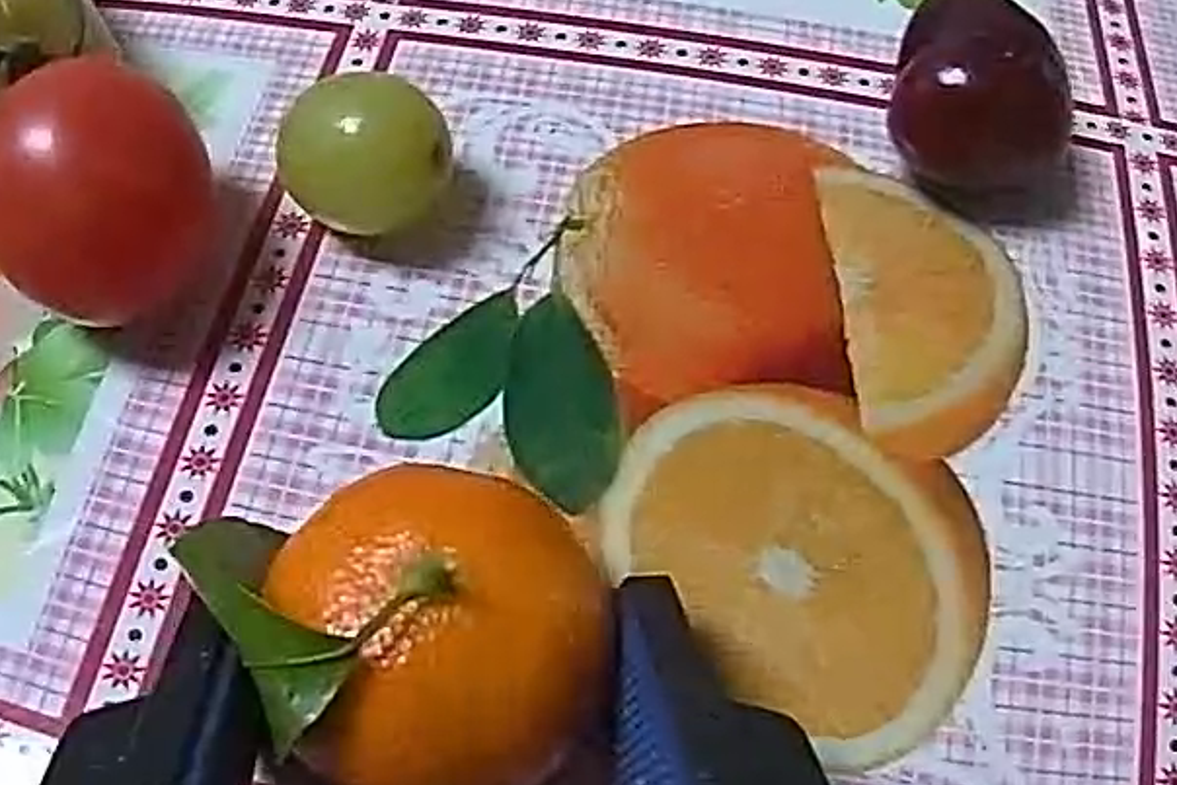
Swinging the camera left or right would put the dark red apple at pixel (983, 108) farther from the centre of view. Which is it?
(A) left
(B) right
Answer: A
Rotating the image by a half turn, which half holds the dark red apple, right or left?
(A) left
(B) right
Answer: A
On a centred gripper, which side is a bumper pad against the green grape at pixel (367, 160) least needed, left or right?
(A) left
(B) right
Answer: B
